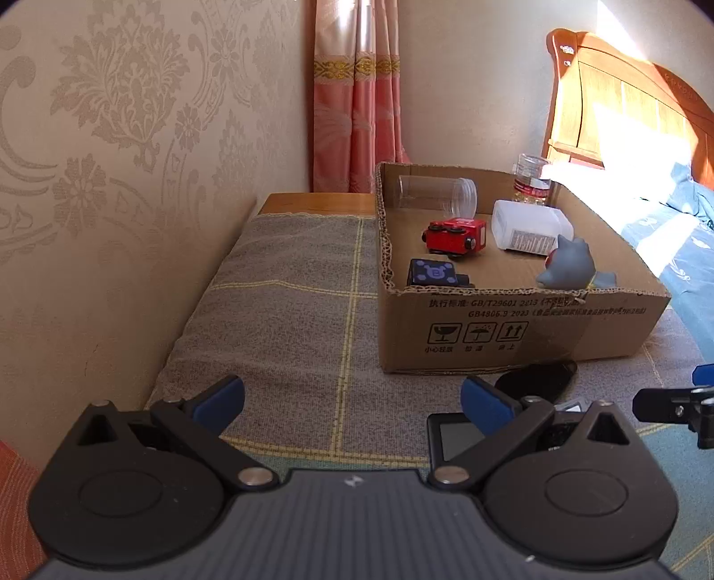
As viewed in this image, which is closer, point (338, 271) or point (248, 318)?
point (248, 318)

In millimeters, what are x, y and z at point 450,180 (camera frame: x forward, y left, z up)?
(353, -112, 137)

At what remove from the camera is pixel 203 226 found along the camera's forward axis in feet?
1.015

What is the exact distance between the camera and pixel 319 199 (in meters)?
0.454

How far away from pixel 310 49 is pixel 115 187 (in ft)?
2.447

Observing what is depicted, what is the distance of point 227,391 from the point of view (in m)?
0.119

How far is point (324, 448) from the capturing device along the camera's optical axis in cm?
19.1

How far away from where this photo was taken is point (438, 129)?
1.246 meters

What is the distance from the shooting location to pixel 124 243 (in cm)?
18.8

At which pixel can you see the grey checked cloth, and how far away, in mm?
(290, 304), 278 mm

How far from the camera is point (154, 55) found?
0.545 feet

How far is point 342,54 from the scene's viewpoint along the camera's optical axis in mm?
630

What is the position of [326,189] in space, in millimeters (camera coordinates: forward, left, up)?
(884, 72, 303)

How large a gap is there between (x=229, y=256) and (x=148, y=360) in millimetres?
156

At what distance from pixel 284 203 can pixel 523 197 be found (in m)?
0.315

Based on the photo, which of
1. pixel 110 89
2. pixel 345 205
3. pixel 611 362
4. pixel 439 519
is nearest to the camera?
pixel 439 519

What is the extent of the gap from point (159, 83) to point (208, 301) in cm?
19.8

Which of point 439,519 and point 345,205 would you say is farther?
point 345,205
